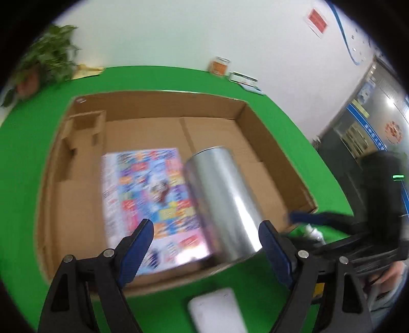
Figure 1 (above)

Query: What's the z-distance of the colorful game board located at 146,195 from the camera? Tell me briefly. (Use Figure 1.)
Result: Looks like 20.3 cm.
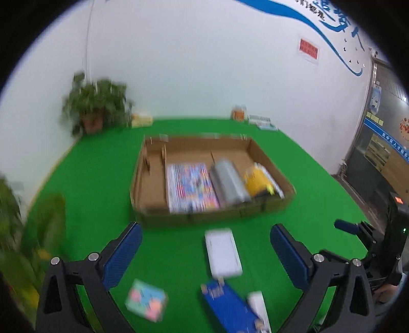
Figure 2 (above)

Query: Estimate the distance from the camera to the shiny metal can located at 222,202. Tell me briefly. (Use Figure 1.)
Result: That's 19.4 cm.
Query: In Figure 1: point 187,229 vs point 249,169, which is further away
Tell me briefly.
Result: It's point 249,169.
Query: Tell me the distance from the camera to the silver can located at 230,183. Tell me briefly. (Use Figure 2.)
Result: That's 39.7 cm.
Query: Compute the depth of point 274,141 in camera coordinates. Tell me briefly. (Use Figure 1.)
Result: That's 34.5 cm.
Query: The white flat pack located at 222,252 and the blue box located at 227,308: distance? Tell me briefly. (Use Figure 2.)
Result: Approximately 12.2 cm.
